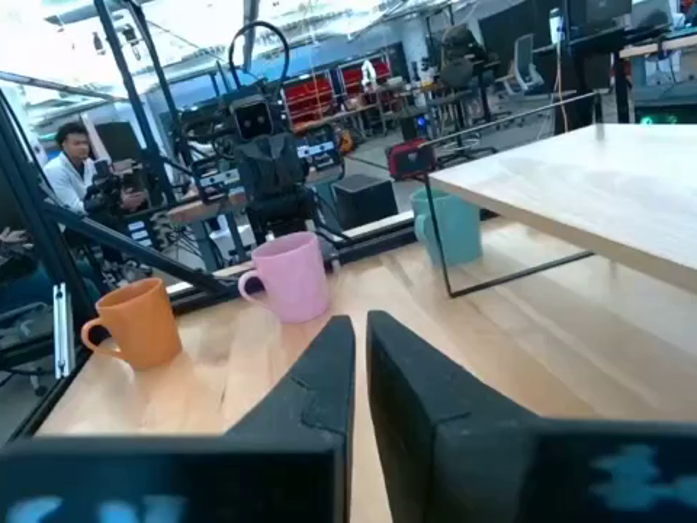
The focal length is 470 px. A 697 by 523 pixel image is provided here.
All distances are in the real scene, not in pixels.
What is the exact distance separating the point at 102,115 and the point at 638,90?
3718 millimetres

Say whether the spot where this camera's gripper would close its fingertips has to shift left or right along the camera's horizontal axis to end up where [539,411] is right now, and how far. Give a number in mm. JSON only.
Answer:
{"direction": "right", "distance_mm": 137}

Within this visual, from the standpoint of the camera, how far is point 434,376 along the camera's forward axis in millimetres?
77

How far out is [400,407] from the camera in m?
0.076

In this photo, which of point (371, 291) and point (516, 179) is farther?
point (371, 291)

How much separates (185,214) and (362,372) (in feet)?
6.518

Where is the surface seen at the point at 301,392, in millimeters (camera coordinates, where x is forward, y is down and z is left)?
(70, 20, 7)

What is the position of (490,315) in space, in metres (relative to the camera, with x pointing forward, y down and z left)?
(0.504, 0.057, -0.145)

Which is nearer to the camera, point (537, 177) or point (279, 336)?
point (537, 177)

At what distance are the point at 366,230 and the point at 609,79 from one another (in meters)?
1.830

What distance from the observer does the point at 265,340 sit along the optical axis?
1.910 ft

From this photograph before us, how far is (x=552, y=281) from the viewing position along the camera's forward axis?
0.543m

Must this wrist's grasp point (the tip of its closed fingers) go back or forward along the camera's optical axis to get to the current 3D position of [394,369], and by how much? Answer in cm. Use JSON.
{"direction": "back", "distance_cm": 2.9}

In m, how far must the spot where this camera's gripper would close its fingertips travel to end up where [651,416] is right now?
0.307

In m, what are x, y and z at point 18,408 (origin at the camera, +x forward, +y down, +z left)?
(0.568, 0.190, 0.425)

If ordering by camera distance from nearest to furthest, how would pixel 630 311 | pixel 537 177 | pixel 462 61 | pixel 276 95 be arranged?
pixel 537 177, pixel 630 311, pixel 276 95, pixel 462 61

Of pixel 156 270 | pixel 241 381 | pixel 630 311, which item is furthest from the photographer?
pixel 156 270

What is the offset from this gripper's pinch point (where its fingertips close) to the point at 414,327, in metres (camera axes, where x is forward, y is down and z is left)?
(0.413, 0.053, -0.069)

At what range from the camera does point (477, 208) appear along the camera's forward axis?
63.0 centimetres

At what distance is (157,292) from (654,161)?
52.6 centimetres

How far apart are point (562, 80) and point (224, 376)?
92.46 inches

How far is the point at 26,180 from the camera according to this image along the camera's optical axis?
66.0cm

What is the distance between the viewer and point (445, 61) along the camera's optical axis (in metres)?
3.379

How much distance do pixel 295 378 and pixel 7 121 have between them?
0.778m

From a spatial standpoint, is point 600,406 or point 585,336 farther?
point 585,336

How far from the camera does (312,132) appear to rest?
2.045ft

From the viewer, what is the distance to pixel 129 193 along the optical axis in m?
2.305
